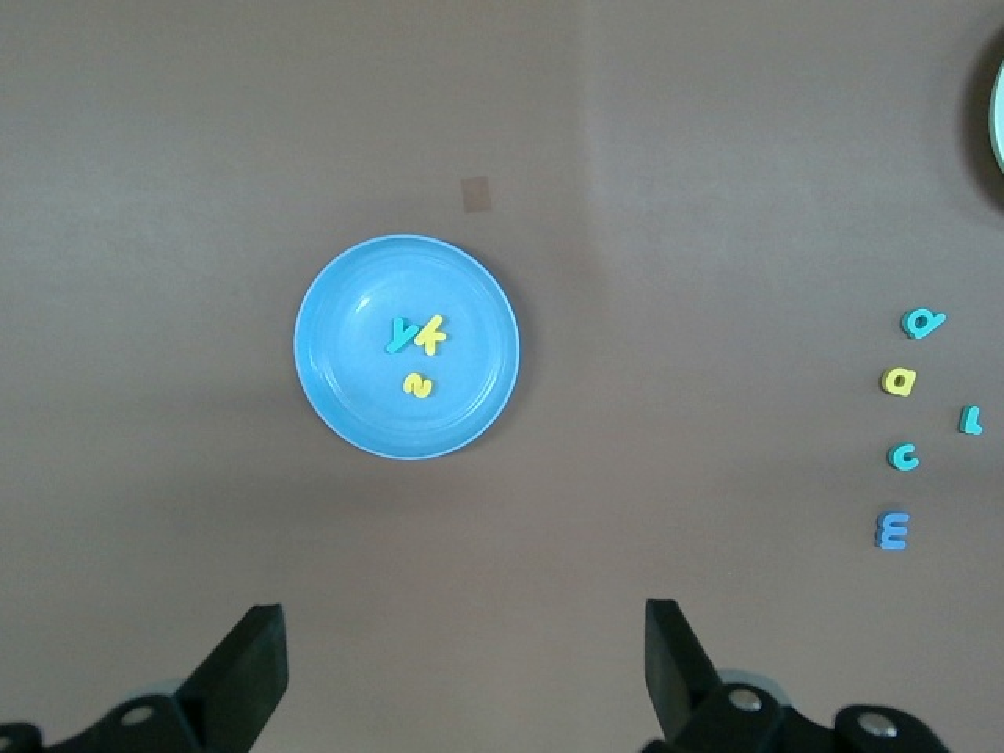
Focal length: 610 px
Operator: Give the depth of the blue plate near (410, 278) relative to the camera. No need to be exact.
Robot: 539 millimeters
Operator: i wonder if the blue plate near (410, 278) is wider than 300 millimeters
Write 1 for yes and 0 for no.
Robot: 0
